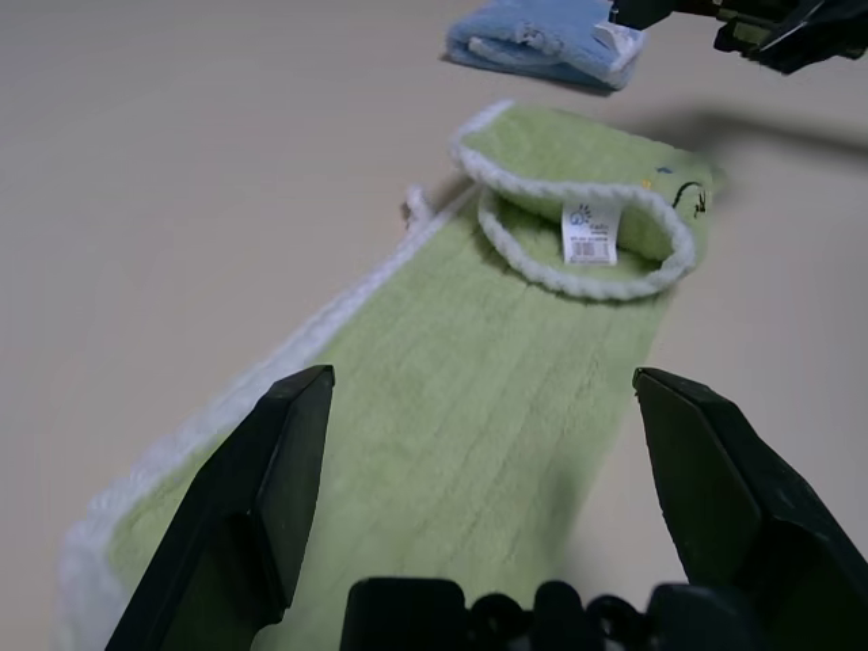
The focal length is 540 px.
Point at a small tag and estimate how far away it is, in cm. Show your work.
Pixel: (587, 229)
Edge pixels: (586, 263), (591, 206)
Size in pixels = sqrt((591 - 586)^2 + (263 - 206)^2) = 57 px
Physical size ≈ 2.5 cm
Distance from the camera = focal length * physical size / size in pixels = 540 * 2.5 / 57 = 23.7 cm
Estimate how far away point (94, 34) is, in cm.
42.3
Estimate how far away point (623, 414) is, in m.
0.19
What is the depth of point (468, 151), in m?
0.24
